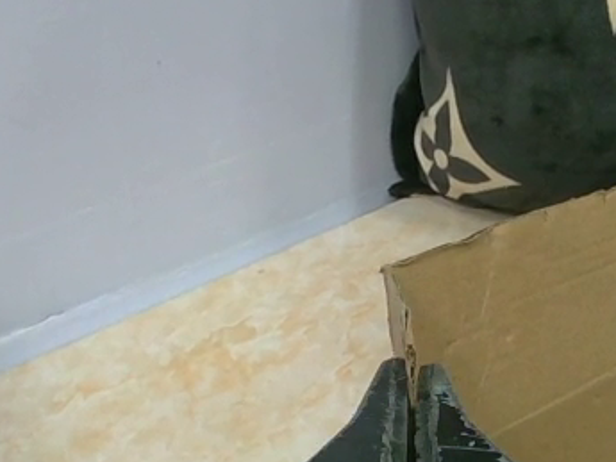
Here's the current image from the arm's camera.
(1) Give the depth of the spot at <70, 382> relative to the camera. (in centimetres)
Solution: Approx. 57.4 cm
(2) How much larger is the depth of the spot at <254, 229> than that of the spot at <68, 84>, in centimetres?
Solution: Approx. 13.3 cm
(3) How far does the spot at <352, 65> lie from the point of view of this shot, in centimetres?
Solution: Approx. 66.4 cm
